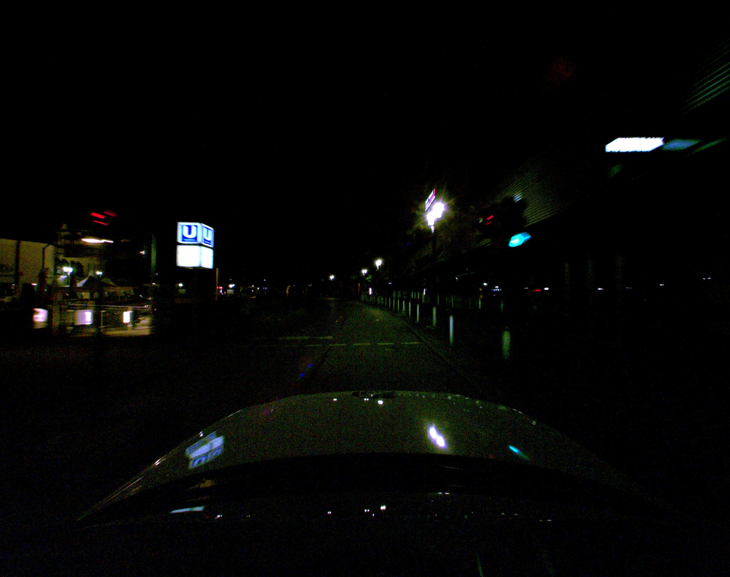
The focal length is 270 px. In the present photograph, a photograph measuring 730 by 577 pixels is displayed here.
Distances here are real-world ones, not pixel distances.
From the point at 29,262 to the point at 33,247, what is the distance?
5.15 ft

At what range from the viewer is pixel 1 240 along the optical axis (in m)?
26.9

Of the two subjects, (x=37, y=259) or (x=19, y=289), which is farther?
(x=19, y=289)

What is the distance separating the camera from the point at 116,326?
1272 centimetres

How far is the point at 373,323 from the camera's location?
13006mm

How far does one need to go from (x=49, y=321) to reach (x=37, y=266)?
31760 mm

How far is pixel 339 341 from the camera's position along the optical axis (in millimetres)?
8423

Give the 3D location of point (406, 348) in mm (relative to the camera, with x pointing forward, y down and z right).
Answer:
(7166, 1603, 957)

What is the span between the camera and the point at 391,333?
9.72 m

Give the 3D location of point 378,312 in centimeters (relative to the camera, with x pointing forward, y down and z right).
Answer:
(1921, 179, 61)

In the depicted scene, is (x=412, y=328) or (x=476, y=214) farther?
(x=412, y=328)

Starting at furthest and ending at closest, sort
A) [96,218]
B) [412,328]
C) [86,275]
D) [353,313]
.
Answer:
[86,275], [353,313], [412,328], [96,218]

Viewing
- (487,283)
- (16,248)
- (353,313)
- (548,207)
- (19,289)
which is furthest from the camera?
(19,289)

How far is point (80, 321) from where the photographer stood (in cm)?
965

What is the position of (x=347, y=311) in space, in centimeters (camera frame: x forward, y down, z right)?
(2088, 185, -173)

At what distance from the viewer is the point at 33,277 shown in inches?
1133

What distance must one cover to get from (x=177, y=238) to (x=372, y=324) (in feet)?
25.9

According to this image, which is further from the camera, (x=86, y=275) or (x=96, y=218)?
(x=86, y=275)

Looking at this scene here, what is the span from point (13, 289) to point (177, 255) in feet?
133

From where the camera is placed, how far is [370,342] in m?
8.09

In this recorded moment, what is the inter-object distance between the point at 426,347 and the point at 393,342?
1.05 metres

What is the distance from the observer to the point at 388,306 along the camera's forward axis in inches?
944

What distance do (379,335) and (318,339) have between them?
2080 mm
